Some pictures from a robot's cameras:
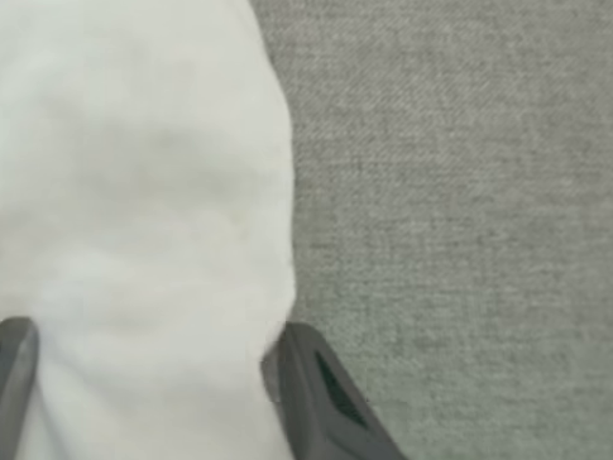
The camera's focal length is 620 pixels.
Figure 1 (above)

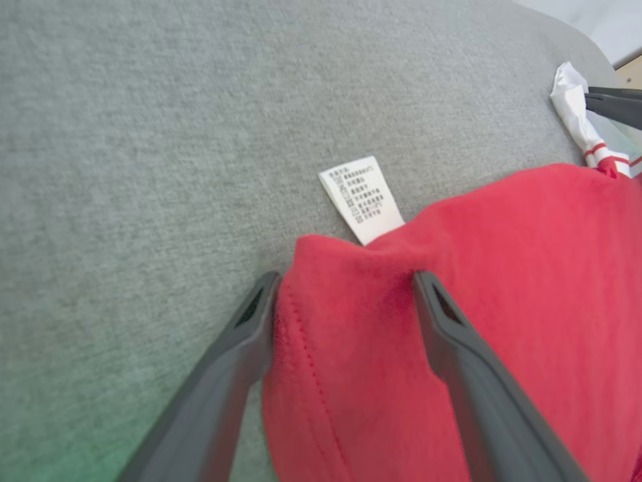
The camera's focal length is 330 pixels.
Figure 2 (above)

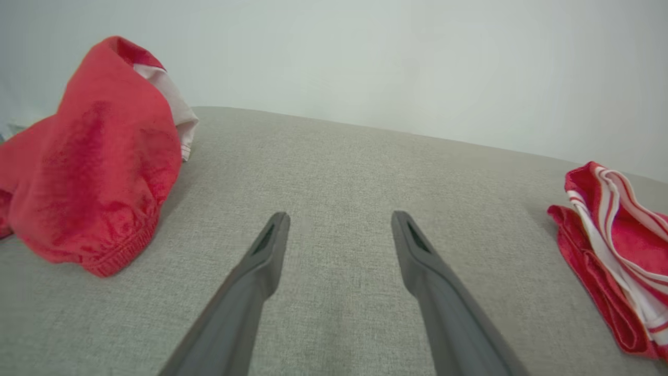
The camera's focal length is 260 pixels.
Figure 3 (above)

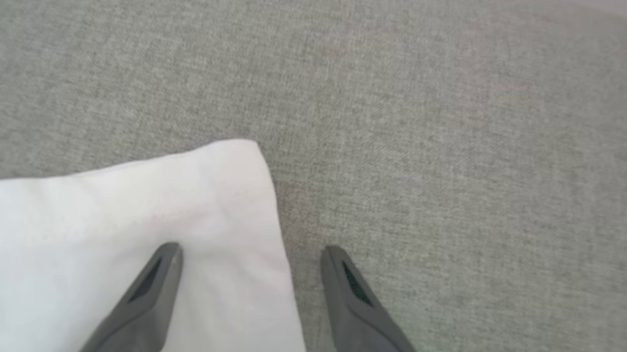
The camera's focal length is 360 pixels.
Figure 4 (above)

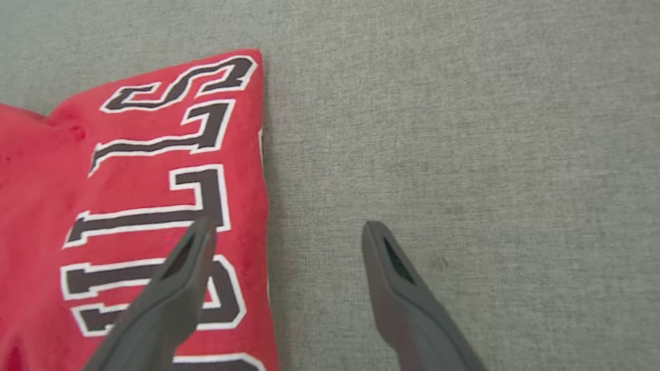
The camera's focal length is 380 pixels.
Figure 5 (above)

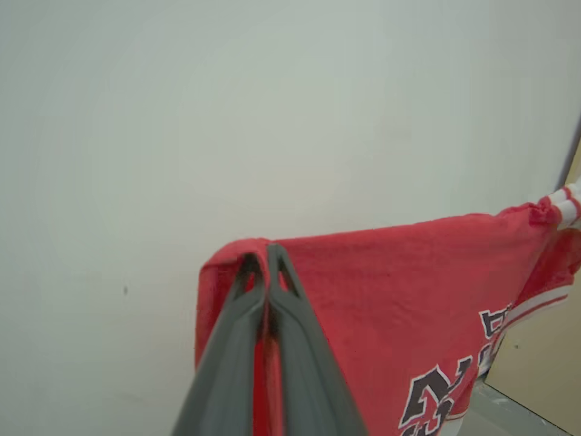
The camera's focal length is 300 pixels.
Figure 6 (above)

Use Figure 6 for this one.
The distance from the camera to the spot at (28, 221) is 24 cm.
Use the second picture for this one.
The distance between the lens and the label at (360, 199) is 12 cm.
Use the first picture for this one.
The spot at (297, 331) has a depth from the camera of 10 cm.
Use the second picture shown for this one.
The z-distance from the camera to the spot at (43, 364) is 8 cm.
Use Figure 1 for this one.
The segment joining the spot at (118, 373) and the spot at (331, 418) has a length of 3 cm.
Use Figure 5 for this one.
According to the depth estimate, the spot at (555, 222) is 15 cm from the camera.
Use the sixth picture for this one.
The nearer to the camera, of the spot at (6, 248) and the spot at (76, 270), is the spot at (6, 248).
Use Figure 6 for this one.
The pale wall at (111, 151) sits 27 cm from the camera.
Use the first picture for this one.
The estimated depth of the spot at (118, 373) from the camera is 9 cm.
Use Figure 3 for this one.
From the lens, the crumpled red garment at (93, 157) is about 15 cm away.
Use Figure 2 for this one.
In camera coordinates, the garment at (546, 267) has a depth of 15 cm.
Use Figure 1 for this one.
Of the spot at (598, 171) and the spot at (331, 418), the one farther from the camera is the spot at (598, 171).
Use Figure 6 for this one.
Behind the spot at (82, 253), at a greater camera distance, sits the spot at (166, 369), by 9 cm.
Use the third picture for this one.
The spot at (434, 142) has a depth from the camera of 42 cm.
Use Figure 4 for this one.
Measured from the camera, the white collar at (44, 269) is 10 cm away.
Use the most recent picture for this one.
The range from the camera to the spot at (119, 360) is 33 cm.
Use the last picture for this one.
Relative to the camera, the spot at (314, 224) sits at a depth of 43 cm.
